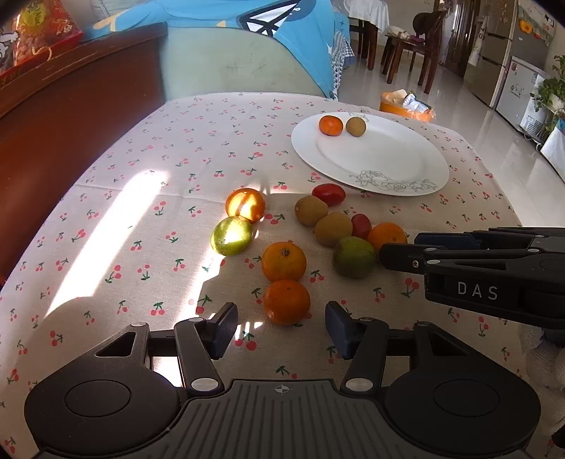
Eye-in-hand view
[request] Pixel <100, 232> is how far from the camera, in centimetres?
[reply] Approximately 21.1 centimetres
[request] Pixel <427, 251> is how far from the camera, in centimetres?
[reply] Approximately 13.8 centimetres
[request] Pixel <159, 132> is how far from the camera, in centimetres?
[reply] Approximately 33.6 centimetres
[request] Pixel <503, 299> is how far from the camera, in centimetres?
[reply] Approximately 7.6 centimetres
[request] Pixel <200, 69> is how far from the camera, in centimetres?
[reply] Approximately 39.5 centimetres
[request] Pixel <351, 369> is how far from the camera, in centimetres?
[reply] Approximately 6.8 centimetres
